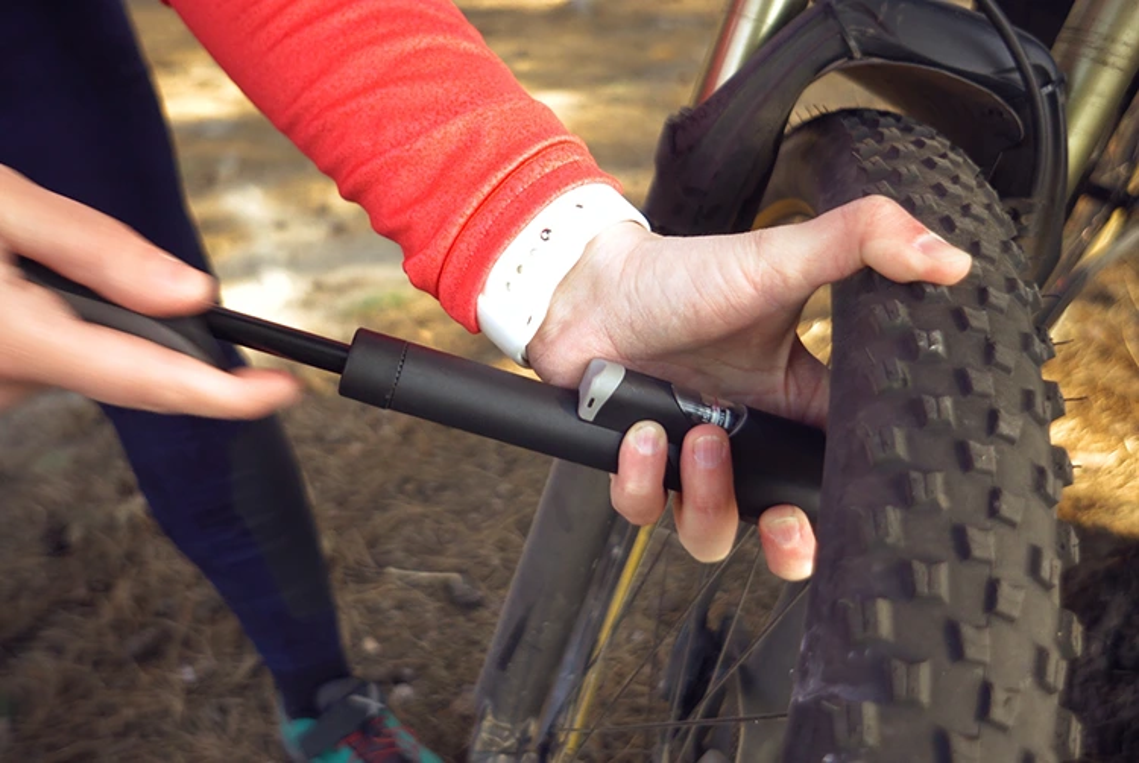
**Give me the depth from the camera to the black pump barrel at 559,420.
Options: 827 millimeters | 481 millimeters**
481 millimeters

